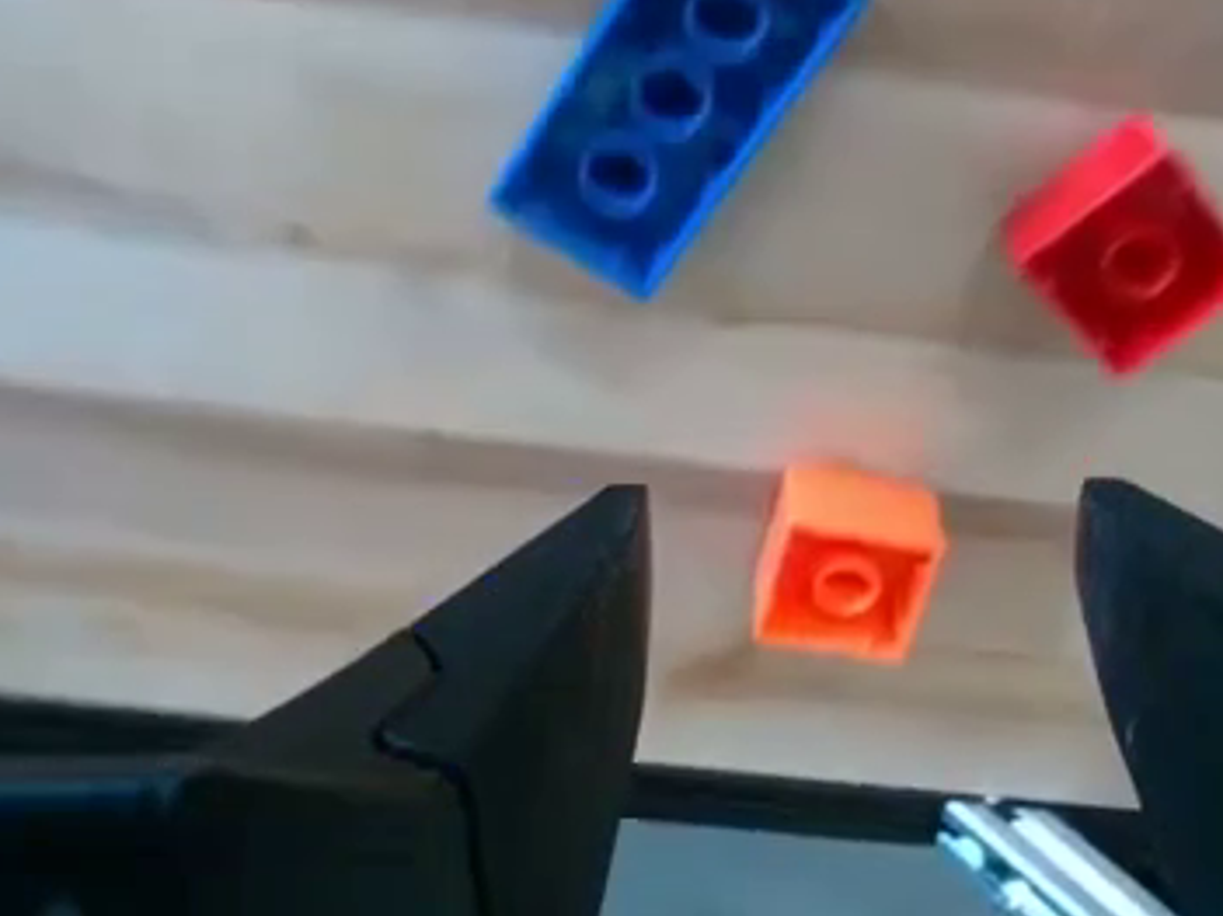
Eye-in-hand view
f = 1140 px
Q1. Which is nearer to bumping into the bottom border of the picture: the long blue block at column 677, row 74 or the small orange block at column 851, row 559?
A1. the small orange block

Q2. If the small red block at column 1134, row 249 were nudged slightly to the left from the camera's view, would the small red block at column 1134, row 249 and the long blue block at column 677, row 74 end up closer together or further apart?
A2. closer together

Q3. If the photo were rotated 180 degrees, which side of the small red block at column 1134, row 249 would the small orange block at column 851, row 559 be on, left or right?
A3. right

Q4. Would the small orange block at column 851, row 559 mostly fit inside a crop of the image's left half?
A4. no

